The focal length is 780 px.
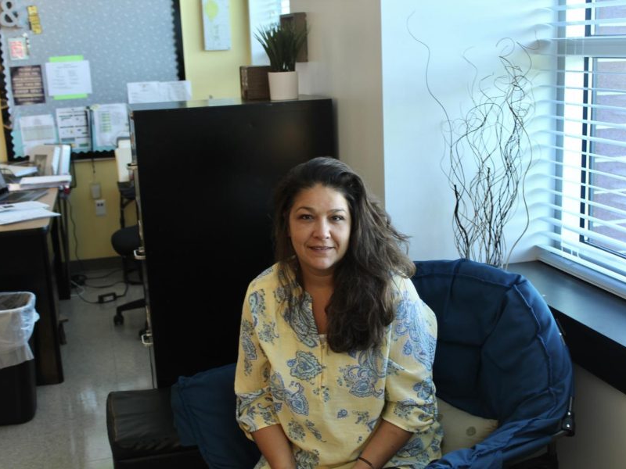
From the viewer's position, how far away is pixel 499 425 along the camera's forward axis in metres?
2.01

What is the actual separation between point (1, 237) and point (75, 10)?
88.9 inches

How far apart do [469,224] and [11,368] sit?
2.24 meters

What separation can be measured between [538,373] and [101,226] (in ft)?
14.8

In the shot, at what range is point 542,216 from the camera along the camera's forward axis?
261 cm

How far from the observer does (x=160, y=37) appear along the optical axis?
5667 mm

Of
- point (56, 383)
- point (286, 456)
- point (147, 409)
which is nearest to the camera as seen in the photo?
point (286, 456)

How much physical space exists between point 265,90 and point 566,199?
49.8 inches

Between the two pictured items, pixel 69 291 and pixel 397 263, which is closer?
pixel 397 263

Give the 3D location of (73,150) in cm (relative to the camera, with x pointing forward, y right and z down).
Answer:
(567, -174, -61)

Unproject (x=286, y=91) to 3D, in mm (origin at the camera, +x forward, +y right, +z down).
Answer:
(2992, -101, -550)

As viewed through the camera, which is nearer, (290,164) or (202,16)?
(290,164)

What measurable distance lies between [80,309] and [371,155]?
128 inches

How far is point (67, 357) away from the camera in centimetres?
439

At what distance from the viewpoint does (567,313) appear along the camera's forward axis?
84.7 inches

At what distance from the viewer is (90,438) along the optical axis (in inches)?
136

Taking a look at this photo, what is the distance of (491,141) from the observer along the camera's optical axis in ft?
8.17

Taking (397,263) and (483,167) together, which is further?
(483,167)

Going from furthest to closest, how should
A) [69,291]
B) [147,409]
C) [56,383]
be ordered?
[69,291]
[56,383]
[147,409]

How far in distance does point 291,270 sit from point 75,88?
4.04 meters

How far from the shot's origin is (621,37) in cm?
217

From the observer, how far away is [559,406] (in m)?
1.84

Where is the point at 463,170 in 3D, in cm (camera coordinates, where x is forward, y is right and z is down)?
(250, 49, -21)
